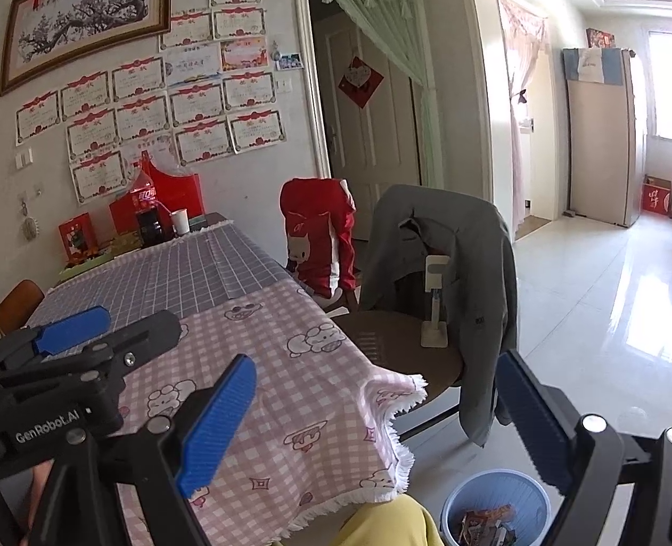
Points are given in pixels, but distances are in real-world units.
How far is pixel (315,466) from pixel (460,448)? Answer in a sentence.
The 3D distance between pixel (315,466) and pixel (460,448) comes to 78.5 cm.
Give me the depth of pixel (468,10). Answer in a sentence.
From the viewpoint of this photo, pixel (468,10) is 146.2 cm away.
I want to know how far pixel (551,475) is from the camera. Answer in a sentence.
The camera is separated from pixel (551,475) by 6.5 cm.
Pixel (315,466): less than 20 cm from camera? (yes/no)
no
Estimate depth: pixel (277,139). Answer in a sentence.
The range from the camera to pixel (277,139) is 158.0 cm.
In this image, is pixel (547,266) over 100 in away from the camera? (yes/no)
no
